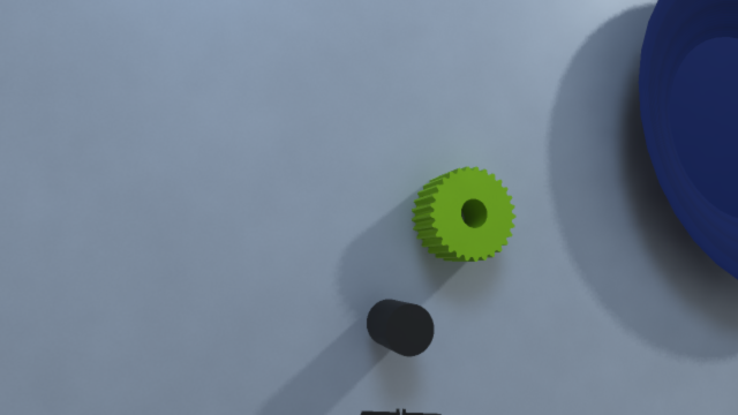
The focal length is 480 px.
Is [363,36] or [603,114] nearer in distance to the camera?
[363,36]

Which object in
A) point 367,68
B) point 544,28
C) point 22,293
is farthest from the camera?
point 544,28

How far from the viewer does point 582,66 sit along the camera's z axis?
0.23m

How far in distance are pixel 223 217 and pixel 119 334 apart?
0.05 metres

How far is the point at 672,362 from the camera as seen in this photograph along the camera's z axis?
0.23 meters

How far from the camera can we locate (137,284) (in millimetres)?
165

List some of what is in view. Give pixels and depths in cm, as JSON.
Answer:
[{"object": "cap", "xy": [400, 326], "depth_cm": 16.6}, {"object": "gear", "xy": [476, 211], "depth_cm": 19.4}]

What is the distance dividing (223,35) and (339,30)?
4.6 cm

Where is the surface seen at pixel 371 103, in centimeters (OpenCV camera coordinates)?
(0.1, -4.3, 19.8)

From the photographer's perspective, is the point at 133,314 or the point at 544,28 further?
the point at 544,28

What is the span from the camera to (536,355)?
20.7 centimetres

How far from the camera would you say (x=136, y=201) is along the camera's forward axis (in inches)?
6.60

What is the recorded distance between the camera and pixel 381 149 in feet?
0.65

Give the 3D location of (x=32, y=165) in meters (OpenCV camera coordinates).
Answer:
(-0.111, -0.014, 0.160)

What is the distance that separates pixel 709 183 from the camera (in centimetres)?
24.2

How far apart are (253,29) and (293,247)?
86mm

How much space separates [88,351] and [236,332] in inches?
1.86

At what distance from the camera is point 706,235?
21.9 cm
